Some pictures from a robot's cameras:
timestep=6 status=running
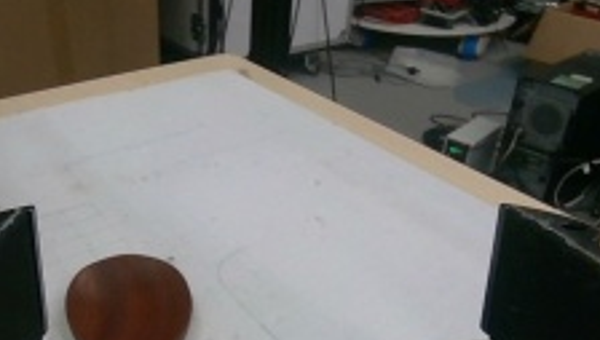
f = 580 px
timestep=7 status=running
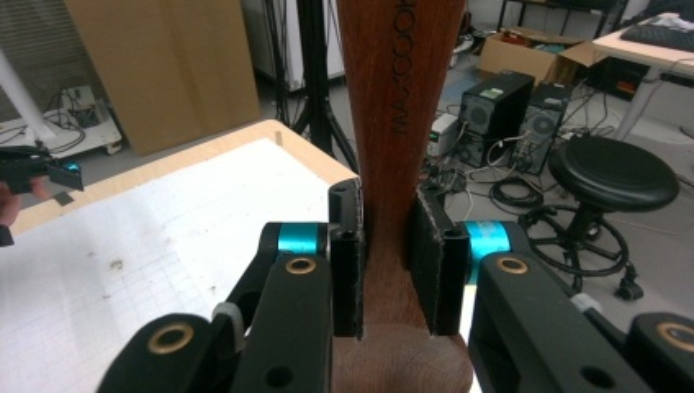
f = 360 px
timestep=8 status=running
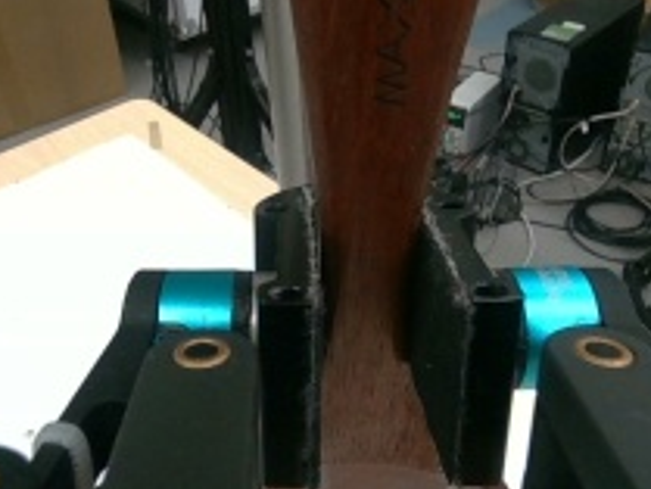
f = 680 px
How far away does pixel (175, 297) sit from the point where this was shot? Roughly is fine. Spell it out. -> Eighty-five millimetres
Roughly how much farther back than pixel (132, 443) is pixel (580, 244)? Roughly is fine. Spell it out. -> One thousand five hundred twenty-seven millimetres
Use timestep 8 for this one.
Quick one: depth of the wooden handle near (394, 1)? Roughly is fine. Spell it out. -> Sixty-eight millimetres
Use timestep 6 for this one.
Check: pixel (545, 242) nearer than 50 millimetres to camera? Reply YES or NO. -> NO
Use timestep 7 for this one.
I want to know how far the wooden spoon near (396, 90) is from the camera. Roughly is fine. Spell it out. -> Sixty-nine millimetres
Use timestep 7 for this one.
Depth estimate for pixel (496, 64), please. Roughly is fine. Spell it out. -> Two thousand four hundred forty-eight millimetres
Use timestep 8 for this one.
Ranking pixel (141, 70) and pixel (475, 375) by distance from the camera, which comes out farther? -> Pixel (141, 70)
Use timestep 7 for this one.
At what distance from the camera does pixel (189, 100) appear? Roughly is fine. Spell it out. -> One thousand eight hundred ninety-two millimetres
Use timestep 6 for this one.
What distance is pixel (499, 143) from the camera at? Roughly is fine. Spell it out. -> One thousand eight hundred five millimetres
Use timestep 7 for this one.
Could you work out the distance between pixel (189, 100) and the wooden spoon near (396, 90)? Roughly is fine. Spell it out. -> Two thousand seventy-one millimetres
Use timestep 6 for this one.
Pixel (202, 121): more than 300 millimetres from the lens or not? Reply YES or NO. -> YES
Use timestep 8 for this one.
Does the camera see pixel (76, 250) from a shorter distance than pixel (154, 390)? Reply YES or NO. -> NO
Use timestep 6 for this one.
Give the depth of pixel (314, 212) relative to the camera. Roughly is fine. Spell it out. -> Four hundred forty-four millimetres
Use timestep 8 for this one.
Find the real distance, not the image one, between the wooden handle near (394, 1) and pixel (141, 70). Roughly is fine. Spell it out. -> Two thousand three hundred forty-five millimetres
